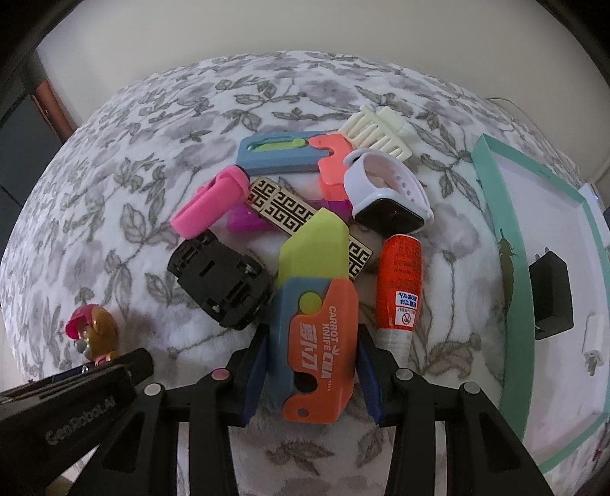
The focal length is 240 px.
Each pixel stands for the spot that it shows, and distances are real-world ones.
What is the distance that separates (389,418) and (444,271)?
0.355 ft

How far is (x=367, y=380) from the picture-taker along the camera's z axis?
83 millimetres

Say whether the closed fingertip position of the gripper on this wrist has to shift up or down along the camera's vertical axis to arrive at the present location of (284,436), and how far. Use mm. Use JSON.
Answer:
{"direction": "down", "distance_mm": 55}

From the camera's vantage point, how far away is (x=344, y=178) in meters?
0.132

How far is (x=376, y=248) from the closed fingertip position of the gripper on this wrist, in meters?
0.066

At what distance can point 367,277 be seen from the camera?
13.6 cm

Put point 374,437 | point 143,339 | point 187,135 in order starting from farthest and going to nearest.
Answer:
point 187,135 > point 143,339 > point 374,437

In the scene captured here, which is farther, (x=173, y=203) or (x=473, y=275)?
(x=173, y=203)

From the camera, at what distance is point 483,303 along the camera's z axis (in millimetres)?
127

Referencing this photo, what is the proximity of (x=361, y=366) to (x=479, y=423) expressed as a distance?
5.5 centimetres

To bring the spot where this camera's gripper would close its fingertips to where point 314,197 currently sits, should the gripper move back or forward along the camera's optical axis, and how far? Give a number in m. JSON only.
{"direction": "forward", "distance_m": 0.030}

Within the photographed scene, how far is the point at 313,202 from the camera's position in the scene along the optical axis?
5.81 inches

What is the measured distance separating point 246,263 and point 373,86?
287mm

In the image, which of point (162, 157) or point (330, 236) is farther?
point (162, 157)

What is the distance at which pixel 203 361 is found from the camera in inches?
4.71

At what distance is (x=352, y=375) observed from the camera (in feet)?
0.324

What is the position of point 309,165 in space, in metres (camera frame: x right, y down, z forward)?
(0.000, -0.074, 0.157)

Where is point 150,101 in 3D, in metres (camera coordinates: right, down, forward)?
(-0.285, -0.301, 0.267)

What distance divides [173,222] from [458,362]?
0.192 m

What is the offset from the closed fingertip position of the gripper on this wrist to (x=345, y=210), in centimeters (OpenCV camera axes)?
(2.2, -7.4, 1.6)

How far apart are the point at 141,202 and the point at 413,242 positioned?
0.722 ft

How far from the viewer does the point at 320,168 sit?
146mm

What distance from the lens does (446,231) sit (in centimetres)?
14.7

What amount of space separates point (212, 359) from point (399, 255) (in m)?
0.120

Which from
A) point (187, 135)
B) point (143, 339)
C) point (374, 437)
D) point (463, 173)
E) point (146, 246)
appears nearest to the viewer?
point (374, 437)

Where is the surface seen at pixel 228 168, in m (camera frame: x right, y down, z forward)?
(-0.044, -0.054, 0.115)

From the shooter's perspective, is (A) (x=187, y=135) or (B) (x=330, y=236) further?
(A) (x=187, y=135)
